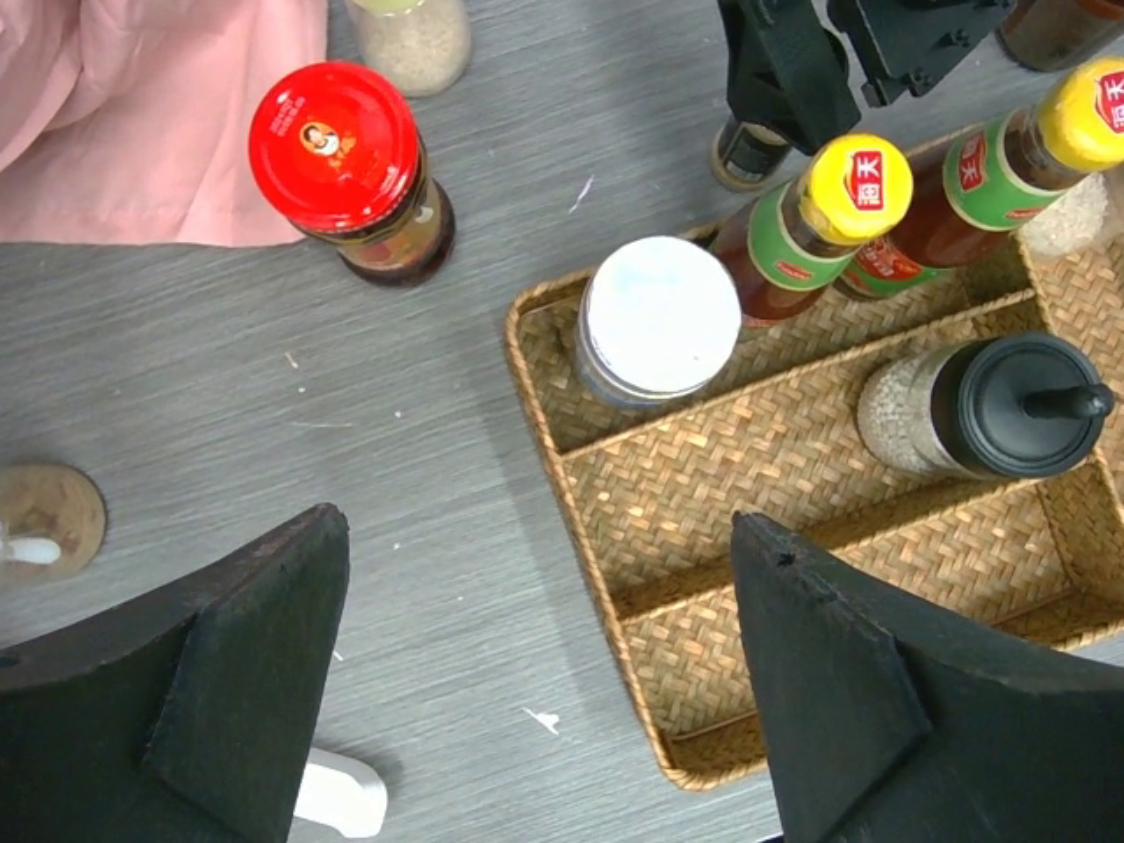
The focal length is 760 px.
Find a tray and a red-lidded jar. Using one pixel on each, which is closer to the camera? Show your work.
Tray: pixel (1073, 554), depth ~ 40.6 cm
Red-lidded jar: pixel (339, 167), depth ~ 29.0 cm
Comparison: 29.0 < 40.6
Answer: red-lidded jar
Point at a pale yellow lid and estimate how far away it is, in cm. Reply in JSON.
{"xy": [1100, 115], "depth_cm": 23.1}
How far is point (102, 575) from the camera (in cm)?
42.5
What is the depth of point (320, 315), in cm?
42.6
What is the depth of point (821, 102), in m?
0.27
